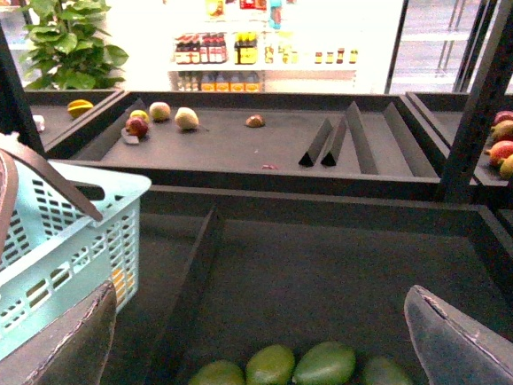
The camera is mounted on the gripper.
Q1. From the tips of the fingers, how far is it to the basket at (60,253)? Measure in millimeters.
A1. 349 mm

